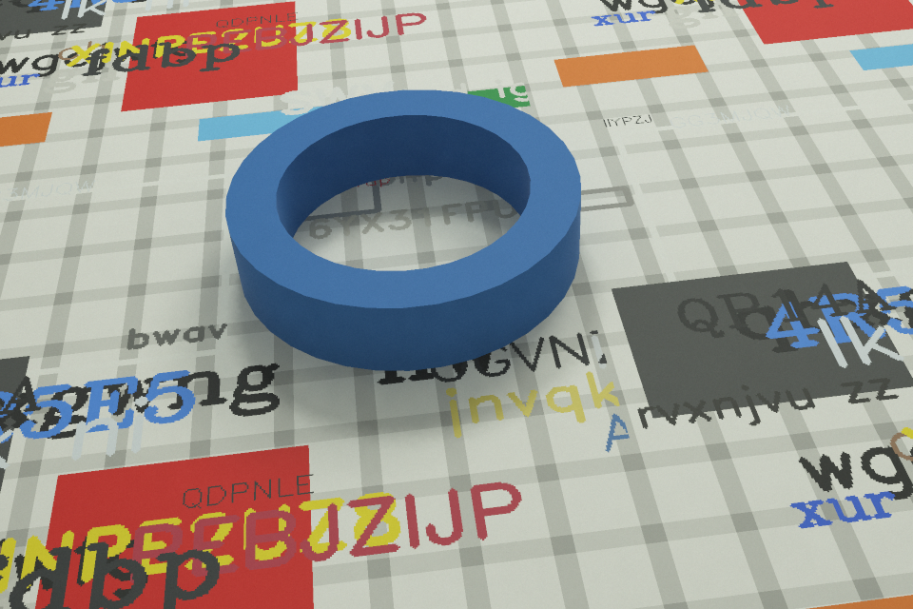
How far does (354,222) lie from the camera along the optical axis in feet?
1.220

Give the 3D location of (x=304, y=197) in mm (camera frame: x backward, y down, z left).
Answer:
(-370, -34, 49)

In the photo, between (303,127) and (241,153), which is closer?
(303,127)

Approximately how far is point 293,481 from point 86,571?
2.12 inches

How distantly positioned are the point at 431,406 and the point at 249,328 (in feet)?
0.206

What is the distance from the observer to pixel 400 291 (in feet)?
1.019

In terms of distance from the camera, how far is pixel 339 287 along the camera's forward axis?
31.3 centimetres

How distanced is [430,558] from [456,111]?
0.156m

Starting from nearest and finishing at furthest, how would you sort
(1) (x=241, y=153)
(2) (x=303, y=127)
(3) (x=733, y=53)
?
(2) (x=303, y=127) → (1) (x=241, y=153) → (3) (x=733, y=53)

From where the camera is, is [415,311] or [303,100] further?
[303,100]

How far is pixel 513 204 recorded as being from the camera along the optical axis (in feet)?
1.222

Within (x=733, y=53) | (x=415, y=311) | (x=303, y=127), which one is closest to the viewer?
(x=415, y=311)

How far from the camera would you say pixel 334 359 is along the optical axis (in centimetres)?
32.5

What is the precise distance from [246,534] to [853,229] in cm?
20.5

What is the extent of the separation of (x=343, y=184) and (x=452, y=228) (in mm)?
42

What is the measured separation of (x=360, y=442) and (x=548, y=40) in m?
0.209

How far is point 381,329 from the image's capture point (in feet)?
1.023

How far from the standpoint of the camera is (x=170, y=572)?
27.7cm

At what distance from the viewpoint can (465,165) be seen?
380mm

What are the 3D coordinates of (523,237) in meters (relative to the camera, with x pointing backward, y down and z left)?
(-0.325, -0.019, -0.019)

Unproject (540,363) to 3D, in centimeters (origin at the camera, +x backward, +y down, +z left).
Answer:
(-32.2, 1.6, -2.3)

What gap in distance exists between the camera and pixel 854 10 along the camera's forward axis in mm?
454
